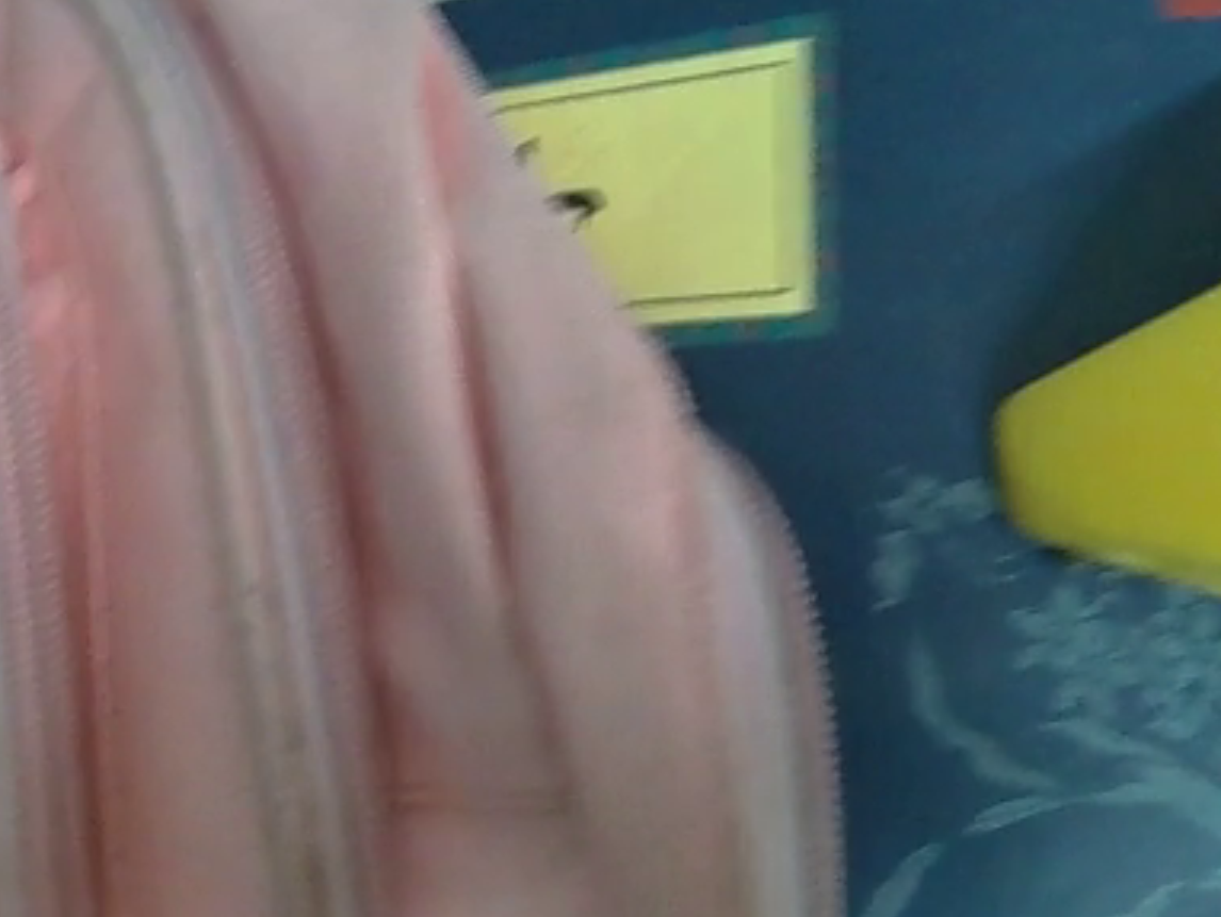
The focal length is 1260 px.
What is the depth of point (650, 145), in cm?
13.5
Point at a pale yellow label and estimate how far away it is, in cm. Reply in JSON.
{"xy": [660, 180], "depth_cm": 13.5}
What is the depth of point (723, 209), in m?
0.13
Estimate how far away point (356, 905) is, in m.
0.12
